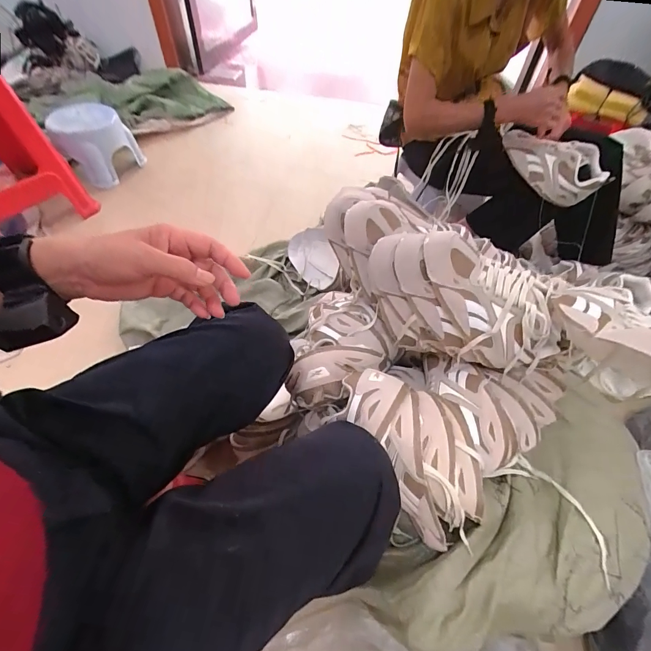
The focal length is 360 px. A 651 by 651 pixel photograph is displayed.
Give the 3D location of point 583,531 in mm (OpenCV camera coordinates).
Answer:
(350, 279, 483)

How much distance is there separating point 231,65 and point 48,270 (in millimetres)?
1665

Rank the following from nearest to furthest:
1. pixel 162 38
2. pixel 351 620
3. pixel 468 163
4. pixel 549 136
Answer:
pixel 351 620 → pixel 549 136 → pixel 468 163 → pixel 162 38

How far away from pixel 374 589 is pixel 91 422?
1.337 feet

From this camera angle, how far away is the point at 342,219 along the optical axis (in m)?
0.56

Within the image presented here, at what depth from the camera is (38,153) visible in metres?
0.98

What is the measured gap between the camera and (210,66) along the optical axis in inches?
57.31

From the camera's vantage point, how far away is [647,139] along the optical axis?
1.07 m

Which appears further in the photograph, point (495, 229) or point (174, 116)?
point (174, 116)

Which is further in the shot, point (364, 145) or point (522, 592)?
point (364, 145)

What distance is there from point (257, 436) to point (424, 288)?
0.38 meters

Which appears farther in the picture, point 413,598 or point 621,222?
point 621,222

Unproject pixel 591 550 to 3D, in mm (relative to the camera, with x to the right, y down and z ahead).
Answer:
(348, 296, 467)

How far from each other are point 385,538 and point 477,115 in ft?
3.26

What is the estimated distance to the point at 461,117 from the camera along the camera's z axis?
900mm

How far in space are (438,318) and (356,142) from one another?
0.99 meters

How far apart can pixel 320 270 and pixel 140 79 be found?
1.25m

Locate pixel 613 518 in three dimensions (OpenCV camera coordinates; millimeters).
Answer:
(421, 282, 519)

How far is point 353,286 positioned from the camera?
2.055 ft

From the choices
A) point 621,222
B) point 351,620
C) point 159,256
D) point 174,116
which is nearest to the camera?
point 159,256

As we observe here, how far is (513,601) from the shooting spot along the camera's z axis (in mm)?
435

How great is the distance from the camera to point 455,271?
1.625 feet

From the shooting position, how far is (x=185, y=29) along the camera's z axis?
1.42 metres
